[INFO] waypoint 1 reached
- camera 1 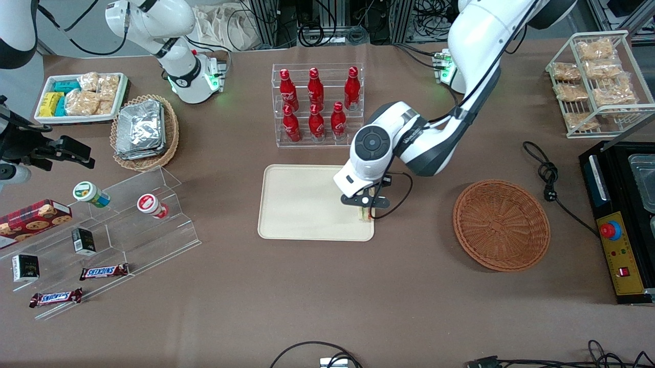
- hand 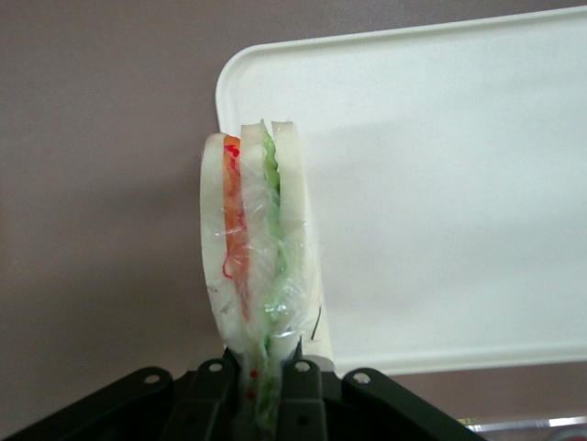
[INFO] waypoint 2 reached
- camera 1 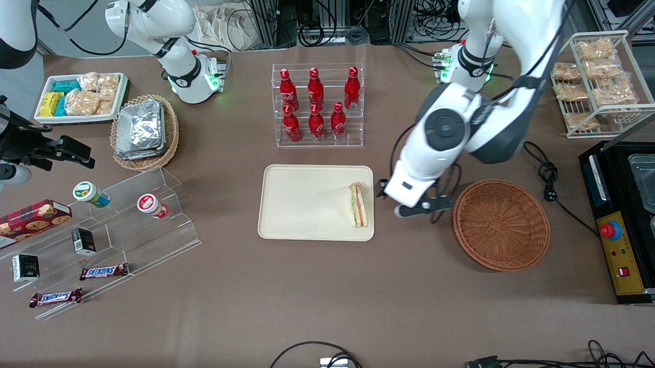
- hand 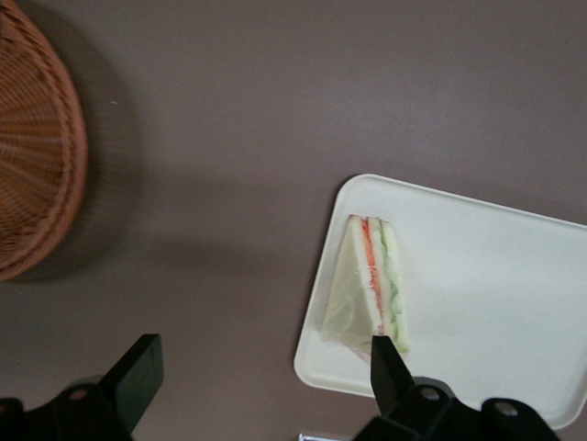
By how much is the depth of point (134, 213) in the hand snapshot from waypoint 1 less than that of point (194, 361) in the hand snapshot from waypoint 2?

6.0 in

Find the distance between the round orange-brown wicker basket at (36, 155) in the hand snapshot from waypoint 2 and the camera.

Approximately 14.2 in

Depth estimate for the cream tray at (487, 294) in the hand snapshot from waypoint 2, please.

Approximately 16.6 in

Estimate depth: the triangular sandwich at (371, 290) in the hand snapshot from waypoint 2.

Approximately 13.5 in

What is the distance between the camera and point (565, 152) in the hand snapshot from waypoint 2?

Approximately 15.2 in

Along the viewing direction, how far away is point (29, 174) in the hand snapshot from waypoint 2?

Approximately 14.3 in

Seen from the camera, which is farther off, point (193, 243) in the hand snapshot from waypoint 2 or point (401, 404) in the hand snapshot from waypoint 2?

Point (193, 243) in the hand snapshot from waypoint 2

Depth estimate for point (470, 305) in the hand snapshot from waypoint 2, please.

Approximately 16.7 in

